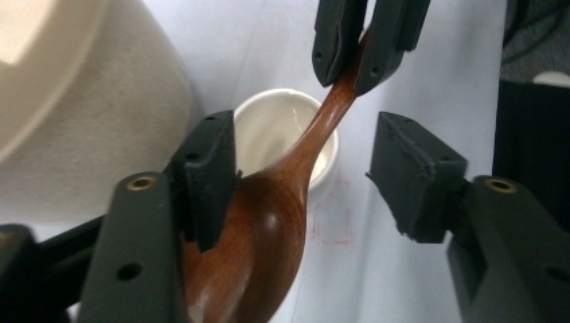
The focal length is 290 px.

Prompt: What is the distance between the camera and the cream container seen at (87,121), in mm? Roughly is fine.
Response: Estimated at 136 millimetres.

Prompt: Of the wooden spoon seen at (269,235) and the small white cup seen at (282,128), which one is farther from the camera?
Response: The more distant is the small white cup.

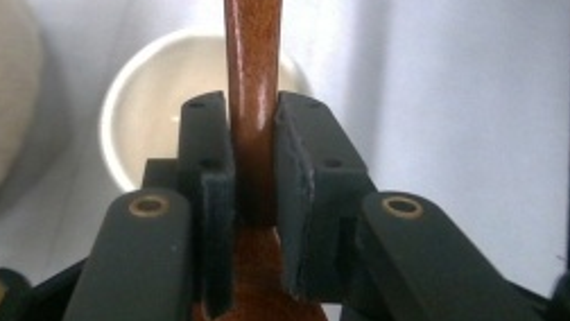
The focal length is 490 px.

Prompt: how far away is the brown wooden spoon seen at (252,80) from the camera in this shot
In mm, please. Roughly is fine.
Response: Looks like 105 millimetres.

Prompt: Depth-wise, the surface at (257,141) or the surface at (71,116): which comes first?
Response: The surface at (257,141).

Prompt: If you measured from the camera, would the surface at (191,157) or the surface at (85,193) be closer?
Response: That's the surface at (191,157).

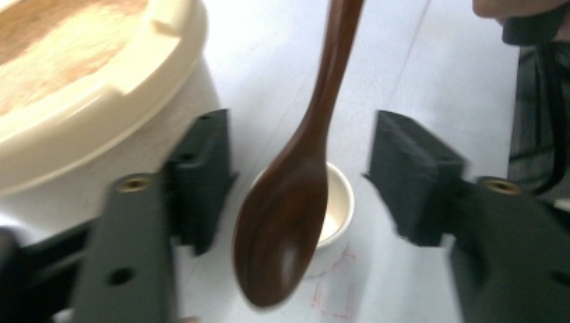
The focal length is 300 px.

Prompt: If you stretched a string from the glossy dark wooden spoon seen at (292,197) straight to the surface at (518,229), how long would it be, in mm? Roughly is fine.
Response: The distance is about 61 millimetres.

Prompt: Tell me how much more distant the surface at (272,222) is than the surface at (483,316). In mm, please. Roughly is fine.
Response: My estimate is 44 millimetres.

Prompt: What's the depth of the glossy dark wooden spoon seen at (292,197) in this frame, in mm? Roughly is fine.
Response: Its depth is about 104 millimetres.

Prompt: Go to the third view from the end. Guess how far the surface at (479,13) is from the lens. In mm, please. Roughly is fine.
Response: Roughly 231 millimetres from the viewpoint.

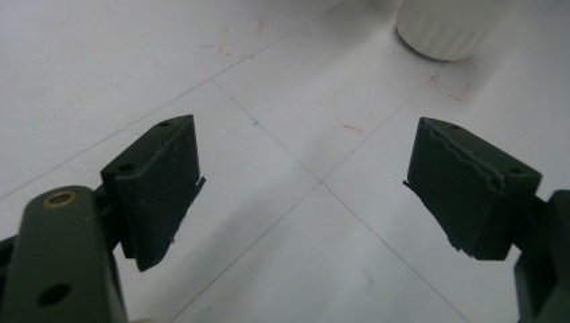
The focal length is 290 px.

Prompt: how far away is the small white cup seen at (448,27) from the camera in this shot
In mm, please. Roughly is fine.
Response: About 182 millimetres.

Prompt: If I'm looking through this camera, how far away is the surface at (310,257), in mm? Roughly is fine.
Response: The depth is 135 millimetres.

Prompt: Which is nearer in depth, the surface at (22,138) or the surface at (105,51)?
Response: That's the surface at (22,138).

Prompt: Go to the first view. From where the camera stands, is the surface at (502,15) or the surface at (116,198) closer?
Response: It's the surface at (116,198).

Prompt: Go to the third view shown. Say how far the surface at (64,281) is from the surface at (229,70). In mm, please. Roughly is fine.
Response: ~317 millimetres

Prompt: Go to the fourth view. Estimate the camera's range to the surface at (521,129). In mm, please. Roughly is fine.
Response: Estimated at 187 millimetres.

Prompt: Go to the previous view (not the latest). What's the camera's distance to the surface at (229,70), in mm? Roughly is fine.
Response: I'd estimate 356 millimetres.

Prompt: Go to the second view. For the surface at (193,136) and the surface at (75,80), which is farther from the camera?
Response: Farther: the surface at (75,80)

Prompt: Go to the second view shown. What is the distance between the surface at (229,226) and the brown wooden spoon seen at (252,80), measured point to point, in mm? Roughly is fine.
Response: Looks like 35 millimetres.

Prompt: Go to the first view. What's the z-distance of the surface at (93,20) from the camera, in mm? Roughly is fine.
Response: It's 113 millimetres away.

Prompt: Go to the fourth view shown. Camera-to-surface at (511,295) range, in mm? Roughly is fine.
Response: 135 millimetres from the camera.

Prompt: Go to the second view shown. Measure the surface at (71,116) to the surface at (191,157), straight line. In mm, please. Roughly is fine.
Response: Roughly 154 millimetres in a straight line.

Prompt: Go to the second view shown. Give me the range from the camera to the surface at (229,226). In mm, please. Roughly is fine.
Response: The surface at (229,226) sits about 86 millimetres away.

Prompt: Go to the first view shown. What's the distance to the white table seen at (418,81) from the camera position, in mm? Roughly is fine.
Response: 223 millimetres or so.

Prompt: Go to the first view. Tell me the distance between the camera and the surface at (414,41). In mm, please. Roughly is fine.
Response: Close to 103 millimetres.

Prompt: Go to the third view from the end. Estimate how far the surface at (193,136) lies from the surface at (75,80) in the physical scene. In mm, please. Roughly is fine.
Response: The distance is about 154 millimetres.

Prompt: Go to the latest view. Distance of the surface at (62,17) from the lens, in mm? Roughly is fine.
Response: The depth is 190 millimetres.

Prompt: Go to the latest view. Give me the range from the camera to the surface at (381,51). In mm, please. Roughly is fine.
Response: Its depth is about 209 millimetres.

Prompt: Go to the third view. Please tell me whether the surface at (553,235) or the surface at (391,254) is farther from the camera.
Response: It would be the surface at (391,254).

